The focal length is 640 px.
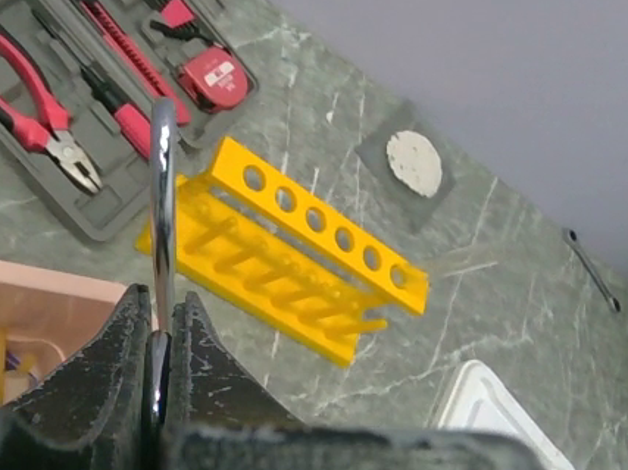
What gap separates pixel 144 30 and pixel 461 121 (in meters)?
0.424

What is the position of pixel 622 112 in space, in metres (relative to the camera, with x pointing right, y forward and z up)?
(0.334, 0.767, 0.136)

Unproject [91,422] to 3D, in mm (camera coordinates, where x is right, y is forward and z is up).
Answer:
(-26, 71, -22)

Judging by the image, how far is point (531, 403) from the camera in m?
0.794

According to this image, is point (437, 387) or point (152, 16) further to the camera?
point (437, 387)

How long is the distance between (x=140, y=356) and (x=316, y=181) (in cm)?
57.1

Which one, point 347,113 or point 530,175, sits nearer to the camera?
point 347,113

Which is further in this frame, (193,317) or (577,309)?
(577,309)

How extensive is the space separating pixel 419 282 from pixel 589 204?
43.6 cm

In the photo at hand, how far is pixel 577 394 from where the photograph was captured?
86.0 cm

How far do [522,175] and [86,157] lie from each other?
605 millimetres

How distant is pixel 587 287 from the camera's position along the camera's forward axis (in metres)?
0.957

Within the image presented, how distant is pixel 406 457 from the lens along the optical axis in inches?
1.36

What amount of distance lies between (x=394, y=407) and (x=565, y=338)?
1.106 ft

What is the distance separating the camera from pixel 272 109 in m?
0.652

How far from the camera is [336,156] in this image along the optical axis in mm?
694

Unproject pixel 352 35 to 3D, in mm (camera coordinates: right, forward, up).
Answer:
(40, 729, 224)

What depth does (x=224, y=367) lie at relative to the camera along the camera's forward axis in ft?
0.313

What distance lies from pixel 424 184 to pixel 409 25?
17.7cm

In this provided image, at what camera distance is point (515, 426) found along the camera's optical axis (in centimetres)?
74.1

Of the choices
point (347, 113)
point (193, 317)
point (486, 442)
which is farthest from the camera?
point (347, 113)

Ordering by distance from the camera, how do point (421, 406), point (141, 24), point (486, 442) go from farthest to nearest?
point (421, 406) > point (141, 24) > point (486, 442)

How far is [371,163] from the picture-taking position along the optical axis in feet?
2.387
